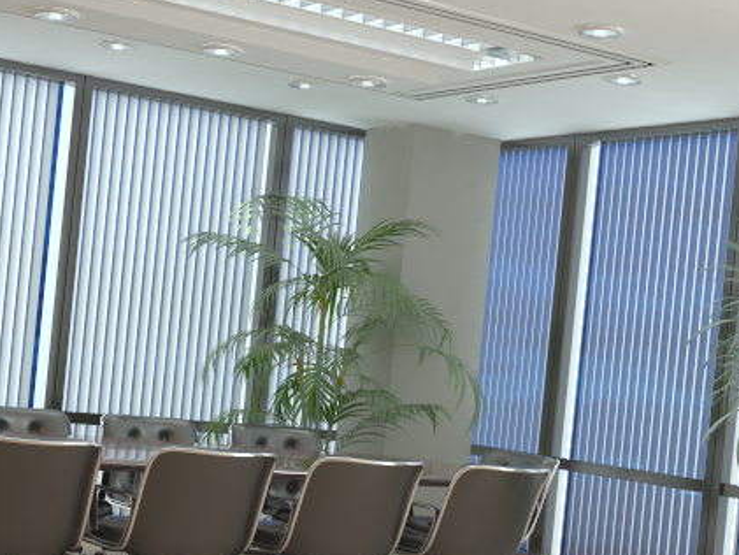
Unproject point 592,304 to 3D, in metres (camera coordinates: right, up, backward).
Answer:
(1.54, -0.20, -10.91)

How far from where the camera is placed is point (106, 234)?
10622 mm

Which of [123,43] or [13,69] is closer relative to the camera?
[123,43]

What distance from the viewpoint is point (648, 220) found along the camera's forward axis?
34.8 ft

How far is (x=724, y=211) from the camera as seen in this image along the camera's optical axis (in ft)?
33.1

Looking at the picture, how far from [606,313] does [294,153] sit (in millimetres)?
2551

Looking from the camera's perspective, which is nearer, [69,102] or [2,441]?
[2,441]

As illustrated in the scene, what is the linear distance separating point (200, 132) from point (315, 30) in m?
3.14

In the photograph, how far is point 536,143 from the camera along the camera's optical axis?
11381mm

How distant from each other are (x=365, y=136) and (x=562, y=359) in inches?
88.3

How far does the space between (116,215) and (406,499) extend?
4026 millimetres

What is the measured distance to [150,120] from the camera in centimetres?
1075

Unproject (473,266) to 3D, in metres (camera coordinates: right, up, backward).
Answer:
(0.75, 0.08, -11.48)

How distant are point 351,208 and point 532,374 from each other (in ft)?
6.06

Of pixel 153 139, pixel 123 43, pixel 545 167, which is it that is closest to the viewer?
pixel 123 43

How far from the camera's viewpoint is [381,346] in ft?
36.7

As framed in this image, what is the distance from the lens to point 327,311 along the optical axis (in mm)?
11181

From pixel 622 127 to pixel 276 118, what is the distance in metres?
2.45

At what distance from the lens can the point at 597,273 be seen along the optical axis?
10.9 m

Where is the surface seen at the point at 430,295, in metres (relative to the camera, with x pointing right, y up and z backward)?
(0.44, -0.14, -11.26)

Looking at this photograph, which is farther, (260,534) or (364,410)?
(364,410)

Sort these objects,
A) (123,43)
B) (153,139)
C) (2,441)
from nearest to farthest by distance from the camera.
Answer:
(2,441) → (123,43) → (153,139)

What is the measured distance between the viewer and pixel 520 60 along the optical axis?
28.6 ft
